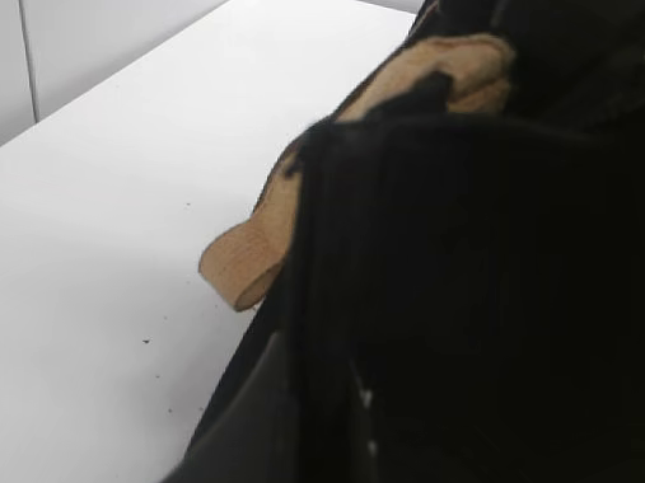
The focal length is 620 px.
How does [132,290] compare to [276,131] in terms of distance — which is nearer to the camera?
[132,290]

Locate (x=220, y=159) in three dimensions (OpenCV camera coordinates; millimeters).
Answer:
(-96, -78, 586)

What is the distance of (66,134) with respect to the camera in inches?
22.66

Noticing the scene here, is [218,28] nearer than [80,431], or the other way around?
[80,431]

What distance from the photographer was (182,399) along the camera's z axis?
378 millimetres

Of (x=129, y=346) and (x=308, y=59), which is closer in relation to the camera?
(x=129, y=346)

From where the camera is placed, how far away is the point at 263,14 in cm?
89.6

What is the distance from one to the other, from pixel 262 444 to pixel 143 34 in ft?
2.475

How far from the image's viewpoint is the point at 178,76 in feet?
2.304

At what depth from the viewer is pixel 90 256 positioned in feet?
1.492

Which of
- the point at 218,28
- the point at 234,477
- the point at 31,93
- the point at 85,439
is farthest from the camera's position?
the point at 218,28

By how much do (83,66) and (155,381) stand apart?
42.0cm

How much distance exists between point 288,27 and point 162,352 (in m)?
0.608

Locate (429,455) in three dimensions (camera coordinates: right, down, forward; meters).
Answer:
(0.013, 0.026, 0.079)

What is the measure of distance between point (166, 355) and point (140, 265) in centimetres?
8.6

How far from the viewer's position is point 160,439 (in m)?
0.357

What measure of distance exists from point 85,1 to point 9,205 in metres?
0.264

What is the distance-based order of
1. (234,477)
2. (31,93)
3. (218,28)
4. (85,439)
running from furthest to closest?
(218,28)
(31,93)
(85,439)
(234,477)

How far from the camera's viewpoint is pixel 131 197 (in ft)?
1.692

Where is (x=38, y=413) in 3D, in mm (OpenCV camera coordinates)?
(-159, 96, 353)

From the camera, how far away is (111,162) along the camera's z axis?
1.810 ft

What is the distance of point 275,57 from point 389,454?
2.495ft

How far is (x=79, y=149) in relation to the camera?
0.558m
